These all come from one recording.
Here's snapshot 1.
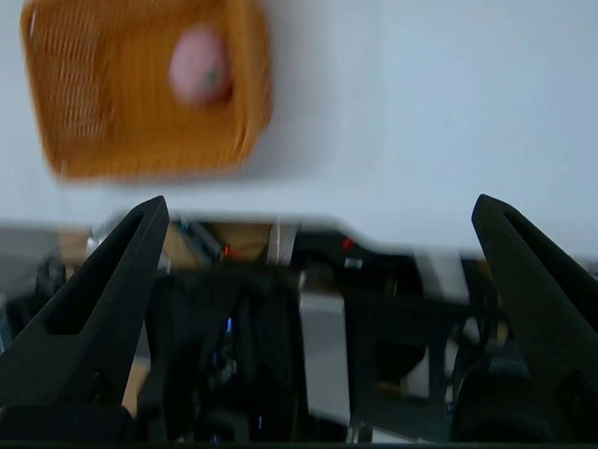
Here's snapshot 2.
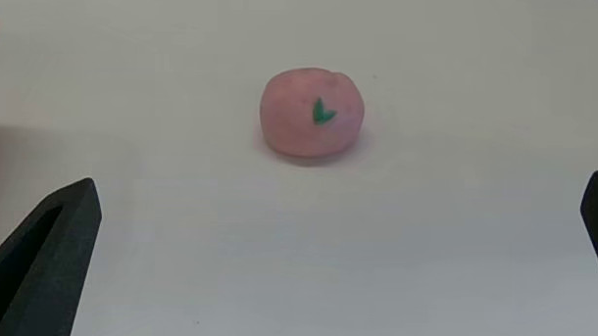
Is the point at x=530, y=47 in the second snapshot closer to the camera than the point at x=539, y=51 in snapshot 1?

no

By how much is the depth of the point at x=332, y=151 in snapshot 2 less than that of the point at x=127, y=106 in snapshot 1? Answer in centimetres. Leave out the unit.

10.7

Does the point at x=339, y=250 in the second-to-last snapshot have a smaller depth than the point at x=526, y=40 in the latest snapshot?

yes

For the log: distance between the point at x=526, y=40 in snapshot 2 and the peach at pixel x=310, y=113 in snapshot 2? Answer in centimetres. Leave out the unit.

24.6

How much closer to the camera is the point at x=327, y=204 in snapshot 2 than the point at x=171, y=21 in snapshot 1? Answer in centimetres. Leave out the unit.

8.2

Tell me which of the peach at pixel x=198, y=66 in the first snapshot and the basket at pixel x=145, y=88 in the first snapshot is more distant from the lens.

basket

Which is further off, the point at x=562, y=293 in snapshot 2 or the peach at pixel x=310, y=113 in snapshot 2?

peach at pixel x=310, y=113 in snapshot 2

